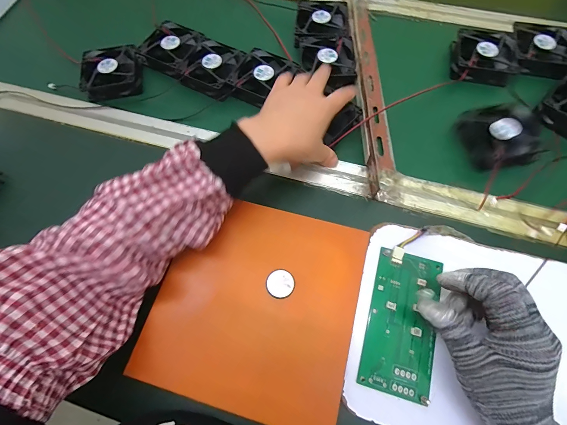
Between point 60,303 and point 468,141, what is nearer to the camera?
point 60,303

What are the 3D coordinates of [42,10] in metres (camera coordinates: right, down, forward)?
(-0.482, -0.405, 0.566)

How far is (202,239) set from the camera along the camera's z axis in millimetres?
270

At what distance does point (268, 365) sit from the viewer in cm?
27.6

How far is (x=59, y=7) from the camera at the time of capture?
0.58m

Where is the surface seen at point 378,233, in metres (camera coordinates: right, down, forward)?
(0.105, 0.023, 0.315)

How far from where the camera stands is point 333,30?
440 mm

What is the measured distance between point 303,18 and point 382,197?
0.31 meters

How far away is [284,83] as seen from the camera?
0.33 metres

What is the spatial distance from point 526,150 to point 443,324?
0.27 m

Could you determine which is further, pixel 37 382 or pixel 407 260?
pixel 407 260

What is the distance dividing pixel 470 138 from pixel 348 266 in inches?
9.61

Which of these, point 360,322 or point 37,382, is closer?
point 37,382

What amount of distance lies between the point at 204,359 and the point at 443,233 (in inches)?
11.16

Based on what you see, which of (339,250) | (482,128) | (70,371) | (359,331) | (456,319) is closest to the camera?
(70,371)

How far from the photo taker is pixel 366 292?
29.3 centimetres

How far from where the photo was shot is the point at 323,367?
0.885ft

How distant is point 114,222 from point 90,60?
340 millimetres

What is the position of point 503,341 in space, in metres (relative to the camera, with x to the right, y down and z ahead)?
(0.165, 0.097, 0.212)

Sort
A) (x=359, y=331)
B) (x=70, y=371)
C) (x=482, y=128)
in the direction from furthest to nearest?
(x=482, y=128), (x=359, y=331), (x=70, y=371)

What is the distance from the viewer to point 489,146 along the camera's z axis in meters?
0.36

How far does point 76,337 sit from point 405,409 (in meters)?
0.28

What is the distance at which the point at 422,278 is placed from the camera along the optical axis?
0.29m
